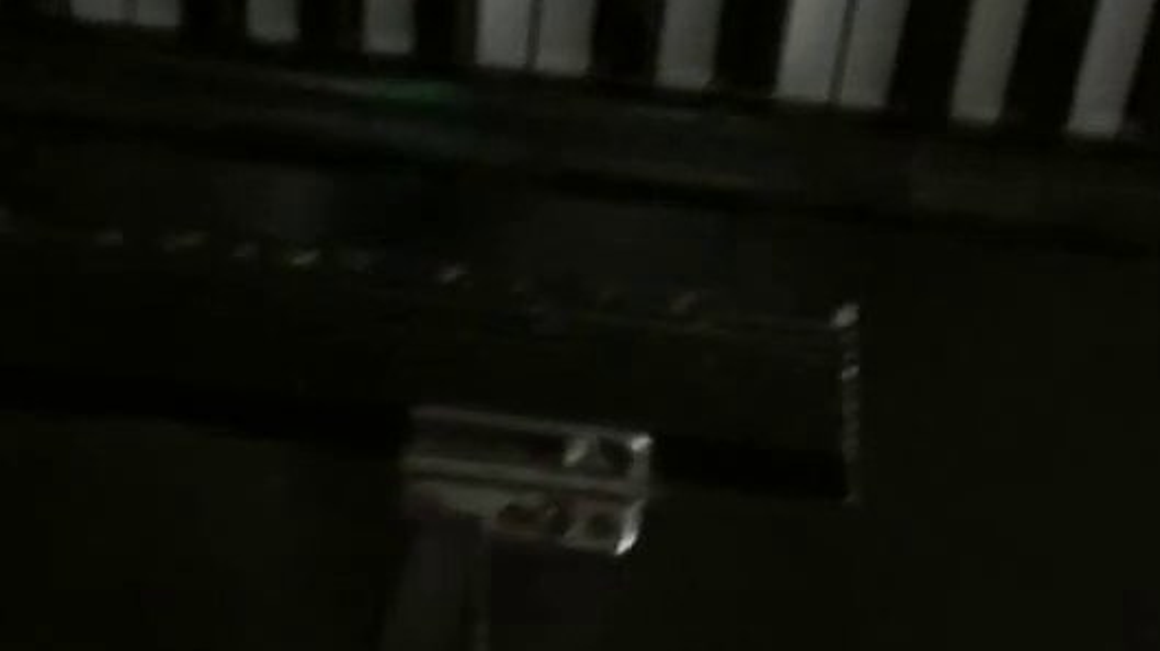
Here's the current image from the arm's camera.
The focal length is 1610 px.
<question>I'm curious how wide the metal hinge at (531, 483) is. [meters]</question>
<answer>0.022 m</answer>
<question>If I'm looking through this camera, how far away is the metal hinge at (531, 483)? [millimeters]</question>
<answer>292 mm</answer>
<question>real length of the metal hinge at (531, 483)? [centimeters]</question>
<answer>4.7 cm</answer>
